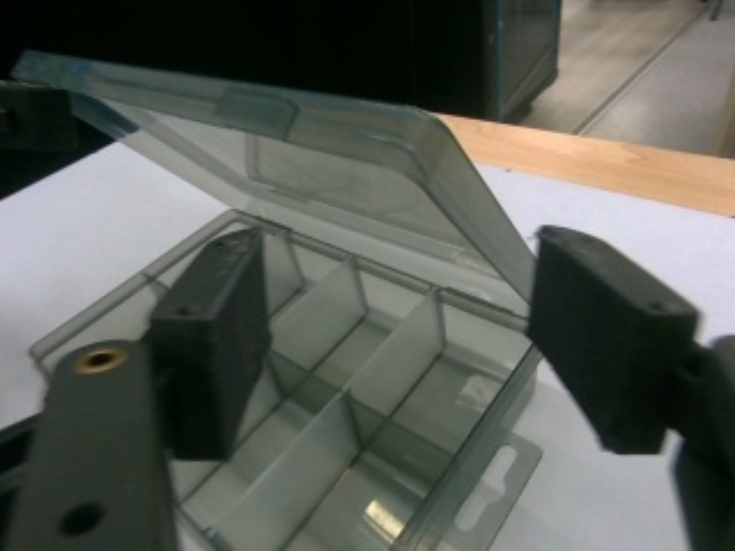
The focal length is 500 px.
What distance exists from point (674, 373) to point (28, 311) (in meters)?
0.37

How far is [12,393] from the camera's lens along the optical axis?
0.27 meters

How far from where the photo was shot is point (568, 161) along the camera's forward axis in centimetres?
38.9

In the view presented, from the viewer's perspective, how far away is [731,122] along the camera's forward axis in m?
1.31

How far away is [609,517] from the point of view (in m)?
0.17

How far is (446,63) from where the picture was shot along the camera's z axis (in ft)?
4.49

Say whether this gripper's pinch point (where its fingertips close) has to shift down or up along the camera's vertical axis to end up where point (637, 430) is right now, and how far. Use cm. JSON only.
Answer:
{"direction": "down", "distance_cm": 1.7}

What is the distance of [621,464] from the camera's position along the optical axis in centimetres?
18.8

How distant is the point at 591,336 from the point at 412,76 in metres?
1.38

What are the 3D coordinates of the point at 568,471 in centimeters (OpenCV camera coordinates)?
(7.6, 7.5, 18.9)

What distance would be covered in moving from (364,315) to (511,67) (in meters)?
1.63

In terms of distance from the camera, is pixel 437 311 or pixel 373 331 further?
pixel 373 331

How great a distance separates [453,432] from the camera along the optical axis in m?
0.21

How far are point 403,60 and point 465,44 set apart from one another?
0.18 meters

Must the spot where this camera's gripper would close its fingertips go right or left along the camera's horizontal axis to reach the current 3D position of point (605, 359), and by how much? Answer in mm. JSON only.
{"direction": "right", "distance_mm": 29}

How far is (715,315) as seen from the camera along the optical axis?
0.23 meters

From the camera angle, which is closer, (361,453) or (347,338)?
(361,453)

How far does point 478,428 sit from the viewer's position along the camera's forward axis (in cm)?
16.2

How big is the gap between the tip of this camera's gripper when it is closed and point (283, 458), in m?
0.08

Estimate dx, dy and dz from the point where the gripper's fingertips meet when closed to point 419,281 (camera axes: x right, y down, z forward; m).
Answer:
(0.015, -0.004, 0.109)

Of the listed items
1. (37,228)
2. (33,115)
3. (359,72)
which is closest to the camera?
(33,115)

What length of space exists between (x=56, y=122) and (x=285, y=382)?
0.14 metres

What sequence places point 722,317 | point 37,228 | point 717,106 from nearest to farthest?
point 722,317
point 37,228
point 717,106

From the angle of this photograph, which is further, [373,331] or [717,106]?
[717,106]

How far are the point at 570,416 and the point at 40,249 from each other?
1.272 feet

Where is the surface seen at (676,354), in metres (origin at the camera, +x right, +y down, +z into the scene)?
(0.045, 0.011, 0.072)

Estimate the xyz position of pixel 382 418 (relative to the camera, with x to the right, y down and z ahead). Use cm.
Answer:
(0.5, 5.0, 17.3)
